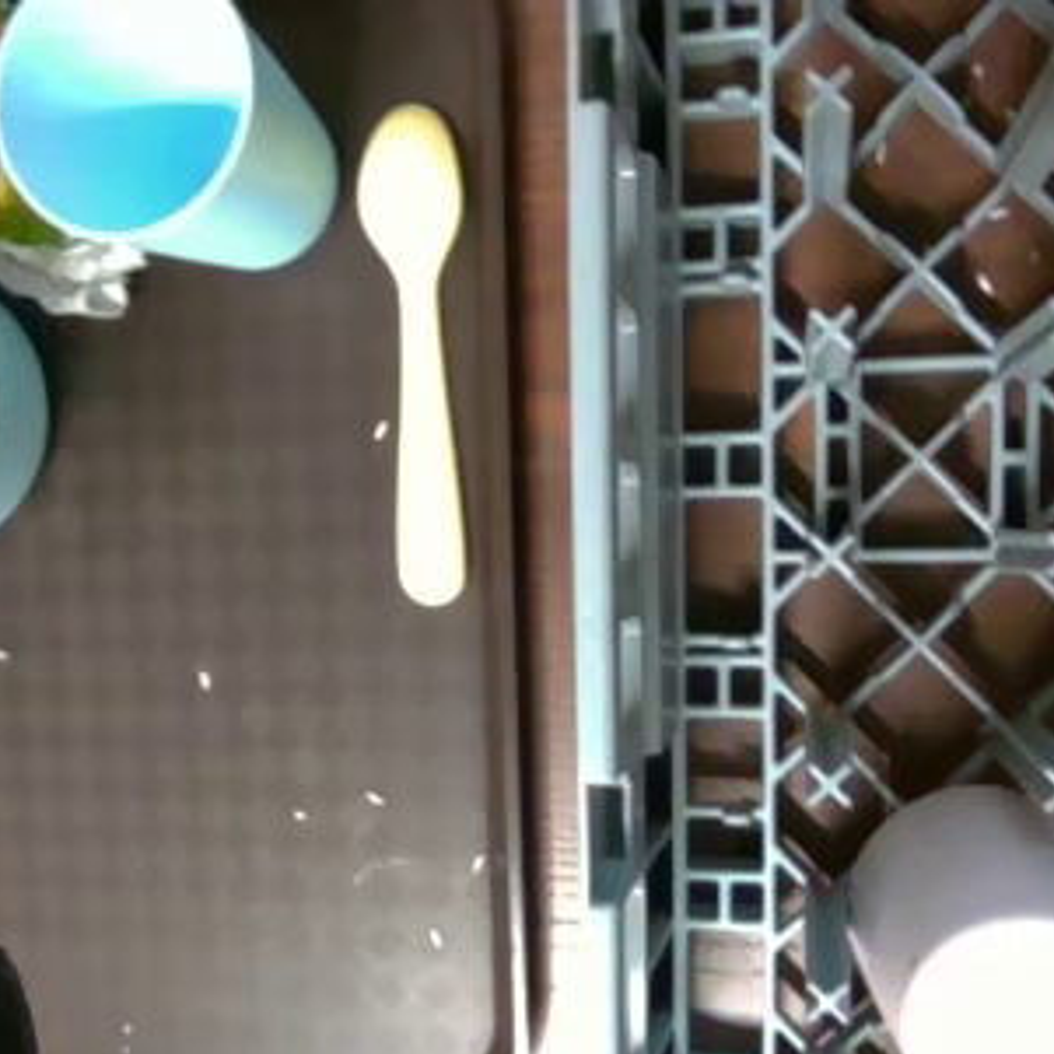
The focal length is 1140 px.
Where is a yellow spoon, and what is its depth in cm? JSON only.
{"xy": [411, 162], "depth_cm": 36.0}
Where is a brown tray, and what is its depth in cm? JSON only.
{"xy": [138, 747], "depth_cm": 40.6}
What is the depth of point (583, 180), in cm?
26.0
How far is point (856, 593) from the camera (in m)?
0.346
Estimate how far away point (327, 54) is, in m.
0.371
